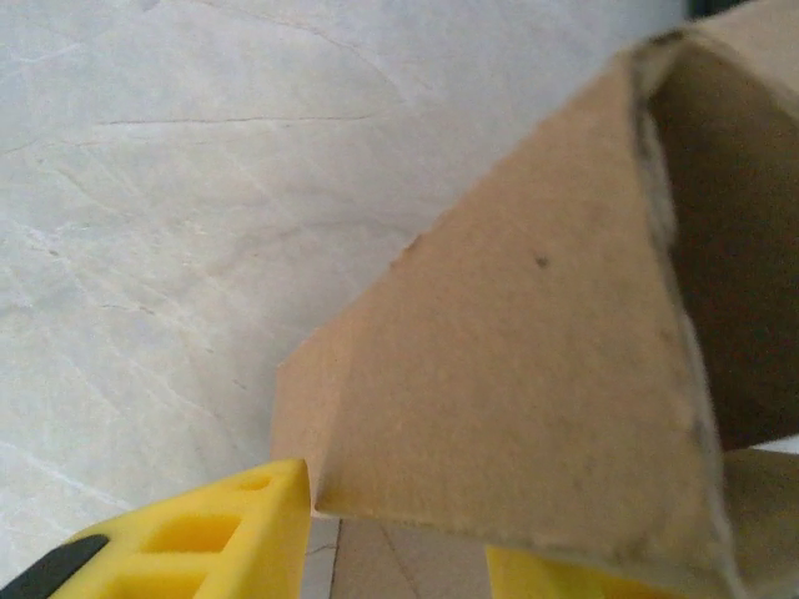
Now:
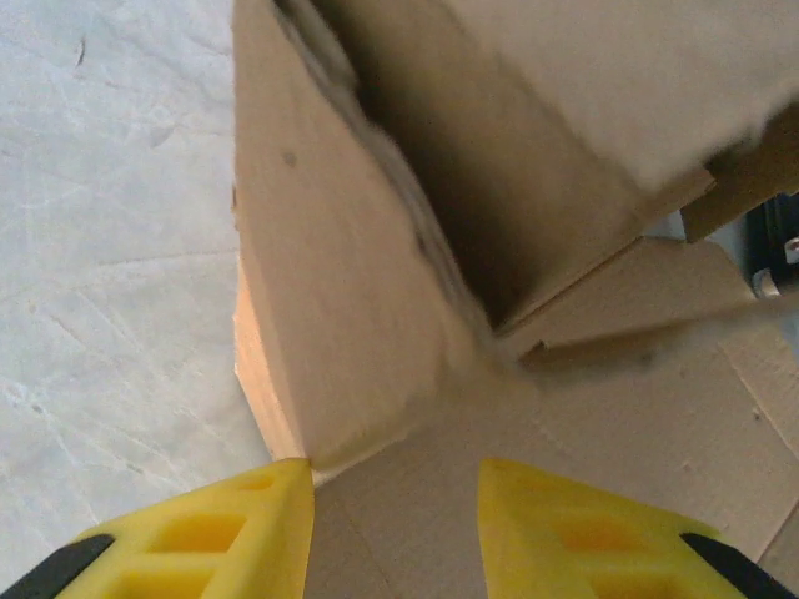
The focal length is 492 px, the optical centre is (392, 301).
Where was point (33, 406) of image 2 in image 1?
[49, 250]
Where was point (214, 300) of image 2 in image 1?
[212, 165]
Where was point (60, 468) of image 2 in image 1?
[80, 306]
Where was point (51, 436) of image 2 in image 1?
[69, 277]
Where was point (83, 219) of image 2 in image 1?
[81, 77]
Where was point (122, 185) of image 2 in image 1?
[118, 47]
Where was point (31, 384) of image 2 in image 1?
[46, 231]
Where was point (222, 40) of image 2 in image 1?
out of view
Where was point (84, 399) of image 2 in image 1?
[96, 247]
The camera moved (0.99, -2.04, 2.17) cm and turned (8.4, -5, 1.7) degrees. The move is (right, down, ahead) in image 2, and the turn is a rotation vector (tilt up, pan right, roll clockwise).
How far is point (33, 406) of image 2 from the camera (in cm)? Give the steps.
In image 1: (49, 250)
Lens distortion: small
Without the rotation = (49, 250) rotated by (-8.4, 5, -1.7) degrees = (110, 332)
Parallax in x = 110 - 33 = 77 px
Pixels from centre = 110 - 392 = -282 px
Depth = (focal length * move right - pixels from centre * move ahead) / parallax = (492 * 0.99 - (-282) * 2.17) / 77 = (487.08 - (-611.94)) / 77 = 1099.02 / 77 = 14.3 cm
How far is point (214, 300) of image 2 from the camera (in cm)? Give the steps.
In image 1: (212, 165)
Lens distortion: small
Without the rotation = (212, 165) rotated by (-8.4, 5, -1.7) degrees = (261, 247)
Parallax in y = 247 - 300 = -53 px
Pixels from centre = 247 - 301 = -54 px
Depth = (focal length * move down - pixels from centre * move ahead) / parallax = (492 * (-2.04) - (-54) * 2.17) / (-53) = (-1003.68 - (-117.18)) / (-53) = -886.5 / (-53) = 16.7 cm
